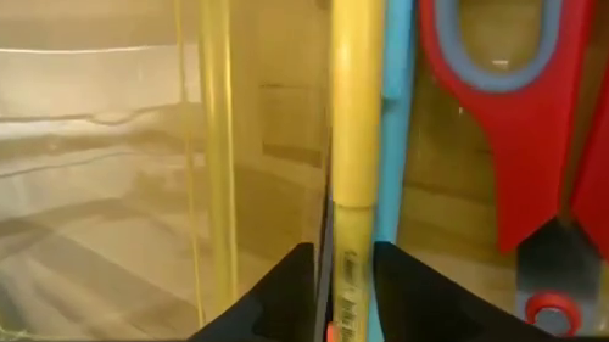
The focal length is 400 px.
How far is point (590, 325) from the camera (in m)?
0.091
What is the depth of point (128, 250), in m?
0.220
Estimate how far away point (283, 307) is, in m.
0.068
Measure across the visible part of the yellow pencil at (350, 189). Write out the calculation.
Actual size ≈ 1.1 cm
Edges: (333, 189), (377, 190)
Size in the image = √((377 − 333)² + (190 − 189)²) = 44 px
